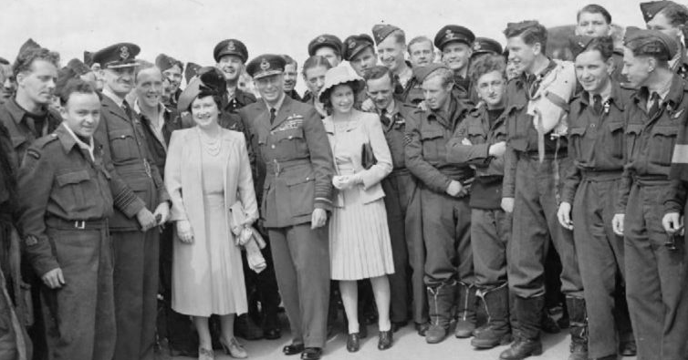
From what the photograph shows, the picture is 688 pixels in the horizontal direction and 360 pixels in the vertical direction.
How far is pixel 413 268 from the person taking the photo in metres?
6.26

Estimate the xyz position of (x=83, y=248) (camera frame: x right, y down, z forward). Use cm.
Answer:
(-155, 41, 477)

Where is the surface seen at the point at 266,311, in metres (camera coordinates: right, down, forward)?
(-0.63, 1.08, 6.57)

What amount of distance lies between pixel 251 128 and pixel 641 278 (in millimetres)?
3122

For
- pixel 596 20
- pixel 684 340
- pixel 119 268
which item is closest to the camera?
pixel 684 340

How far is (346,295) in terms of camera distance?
19.9 ft

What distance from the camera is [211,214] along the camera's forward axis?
5.85 m

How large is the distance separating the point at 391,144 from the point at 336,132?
488 mm

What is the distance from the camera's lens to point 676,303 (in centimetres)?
450

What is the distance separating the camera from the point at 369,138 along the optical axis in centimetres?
603

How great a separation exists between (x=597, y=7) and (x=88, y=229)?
425 cm

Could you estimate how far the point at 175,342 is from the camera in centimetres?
611

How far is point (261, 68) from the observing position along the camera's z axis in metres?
6.16

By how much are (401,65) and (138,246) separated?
10.00 feet

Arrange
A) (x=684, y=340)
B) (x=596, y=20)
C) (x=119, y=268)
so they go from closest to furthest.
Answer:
1. (x=684, y=340)
2. (x=119, y=268)
3. (x=596, y=20)

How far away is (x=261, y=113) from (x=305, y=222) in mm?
974

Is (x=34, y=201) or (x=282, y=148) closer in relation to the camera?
(x=34, y=201)

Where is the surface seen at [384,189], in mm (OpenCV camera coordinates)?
(321, 72, 6322)

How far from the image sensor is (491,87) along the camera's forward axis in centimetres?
573

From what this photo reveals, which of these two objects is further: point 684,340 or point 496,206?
point 496,206

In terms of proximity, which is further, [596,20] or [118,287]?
[596,20]

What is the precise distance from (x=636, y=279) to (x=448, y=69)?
7.34 feet

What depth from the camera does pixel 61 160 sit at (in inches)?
187
